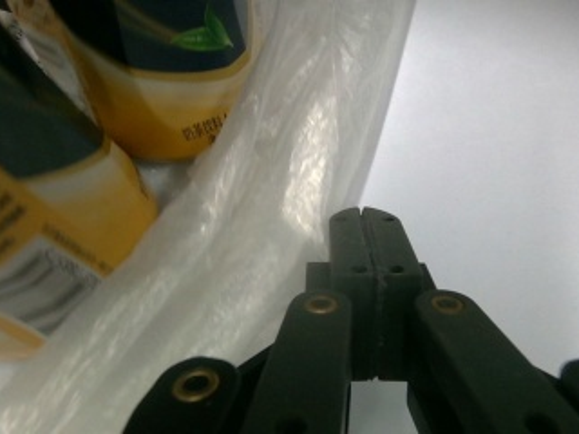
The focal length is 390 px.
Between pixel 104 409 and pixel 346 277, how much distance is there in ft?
0.184

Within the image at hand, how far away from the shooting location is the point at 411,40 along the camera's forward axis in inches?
5.86

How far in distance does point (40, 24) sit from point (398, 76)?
0.352 feet

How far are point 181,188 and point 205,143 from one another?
0.88 inches

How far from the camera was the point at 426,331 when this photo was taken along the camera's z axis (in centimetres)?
6.4

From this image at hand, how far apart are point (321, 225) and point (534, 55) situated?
0.116 meters

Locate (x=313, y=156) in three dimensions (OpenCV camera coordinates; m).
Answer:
(0.008, -0.018, 0.119)

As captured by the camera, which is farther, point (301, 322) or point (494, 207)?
point (494, 207)

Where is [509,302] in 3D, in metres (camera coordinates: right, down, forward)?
(0.062, 0.024, 0.104)

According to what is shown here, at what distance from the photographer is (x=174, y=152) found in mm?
118

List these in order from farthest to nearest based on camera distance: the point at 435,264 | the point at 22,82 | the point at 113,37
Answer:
1. the point at 435,264
2. the point at 113,37
3. the point at 22,82

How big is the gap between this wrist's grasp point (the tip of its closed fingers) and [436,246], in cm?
2.4

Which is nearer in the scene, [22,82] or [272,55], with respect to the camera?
[22,82]

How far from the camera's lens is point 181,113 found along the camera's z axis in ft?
0.351

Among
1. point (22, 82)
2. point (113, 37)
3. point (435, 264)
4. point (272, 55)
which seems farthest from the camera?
point (272, 55)

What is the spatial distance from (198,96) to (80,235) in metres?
0.046

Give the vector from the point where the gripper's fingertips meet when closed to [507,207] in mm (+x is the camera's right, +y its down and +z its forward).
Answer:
(49, -11, 5)

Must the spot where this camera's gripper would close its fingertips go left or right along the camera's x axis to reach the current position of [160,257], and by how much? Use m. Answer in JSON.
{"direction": "left", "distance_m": 0.049}

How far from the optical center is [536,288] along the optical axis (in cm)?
10.6

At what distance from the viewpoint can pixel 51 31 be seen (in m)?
0.088

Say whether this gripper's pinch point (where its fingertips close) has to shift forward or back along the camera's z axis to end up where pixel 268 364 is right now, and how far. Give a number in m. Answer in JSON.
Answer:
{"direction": "back", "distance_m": 0.054}

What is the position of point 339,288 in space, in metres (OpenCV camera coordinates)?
(0.010, 0.015, 0.079)

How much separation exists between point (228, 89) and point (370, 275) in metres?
0.066

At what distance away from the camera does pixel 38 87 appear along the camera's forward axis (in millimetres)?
70

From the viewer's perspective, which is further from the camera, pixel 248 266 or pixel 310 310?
pixel 248 266

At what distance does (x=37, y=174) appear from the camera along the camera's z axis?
0.069 m

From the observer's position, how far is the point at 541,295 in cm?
10.5
